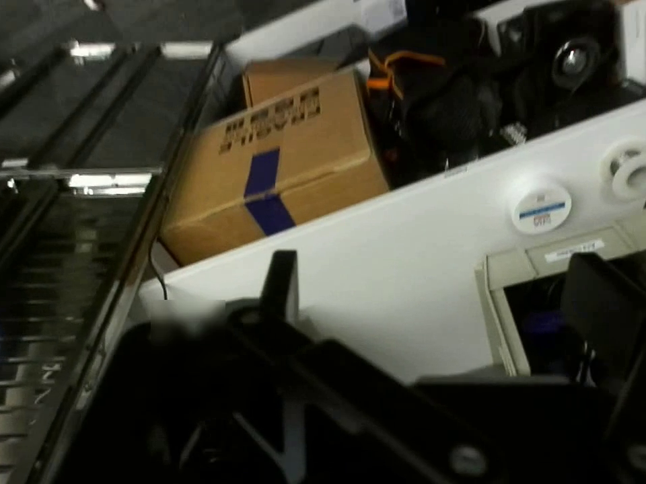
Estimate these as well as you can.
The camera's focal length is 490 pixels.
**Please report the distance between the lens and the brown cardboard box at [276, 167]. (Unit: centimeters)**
73.4 centimetres

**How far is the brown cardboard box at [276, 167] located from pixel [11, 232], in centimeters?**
36.6 centimetres

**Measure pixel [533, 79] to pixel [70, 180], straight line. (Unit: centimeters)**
67.9 centimetres

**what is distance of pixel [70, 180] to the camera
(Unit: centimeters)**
77.6 centimetres

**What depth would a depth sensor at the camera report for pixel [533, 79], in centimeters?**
60.3 centimetres

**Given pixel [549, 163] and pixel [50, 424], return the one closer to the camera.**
pixel [50, 424]

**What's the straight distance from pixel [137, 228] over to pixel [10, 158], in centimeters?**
33.0 centimetres

